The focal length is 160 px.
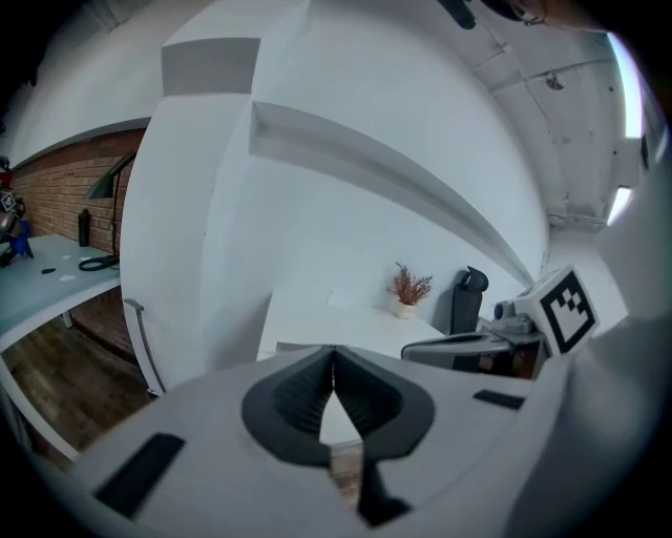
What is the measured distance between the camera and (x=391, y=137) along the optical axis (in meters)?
0.524

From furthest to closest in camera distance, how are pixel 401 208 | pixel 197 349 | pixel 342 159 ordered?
1. pixel 401 208
2. pixel 342 159
3. pixel 197 349

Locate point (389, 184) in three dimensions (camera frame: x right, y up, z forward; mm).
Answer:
(272, 431, 730)

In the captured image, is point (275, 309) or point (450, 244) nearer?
point (275, 309)

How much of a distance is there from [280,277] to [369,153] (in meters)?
0.695

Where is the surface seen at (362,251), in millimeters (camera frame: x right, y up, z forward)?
(133, 84, 766)

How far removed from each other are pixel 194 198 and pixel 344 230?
594 millimetres

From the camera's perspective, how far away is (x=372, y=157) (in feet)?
2.121

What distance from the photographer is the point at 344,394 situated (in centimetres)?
8.3

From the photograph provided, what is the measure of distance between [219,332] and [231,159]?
739 mm

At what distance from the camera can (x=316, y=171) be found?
62.5cm

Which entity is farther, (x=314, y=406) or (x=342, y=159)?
(x=342, y=159)

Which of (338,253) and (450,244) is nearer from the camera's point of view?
(338,253)

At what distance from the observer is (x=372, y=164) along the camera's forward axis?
0.684 metres

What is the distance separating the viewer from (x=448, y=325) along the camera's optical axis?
3.736 ft

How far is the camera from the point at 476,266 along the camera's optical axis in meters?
1.098

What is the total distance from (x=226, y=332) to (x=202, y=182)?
660 mm

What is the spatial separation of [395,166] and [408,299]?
2.206 ft

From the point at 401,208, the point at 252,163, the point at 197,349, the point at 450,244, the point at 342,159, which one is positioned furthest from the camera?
the point at 450,244

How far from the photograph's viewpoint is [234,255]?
1.994 feet

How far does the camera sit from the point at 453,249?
3.151 ft

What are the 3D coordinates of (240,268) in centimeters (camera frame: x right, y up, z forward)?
(-40.8, 0.2, 62.6)

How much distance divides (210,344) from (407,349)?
2.474 ft
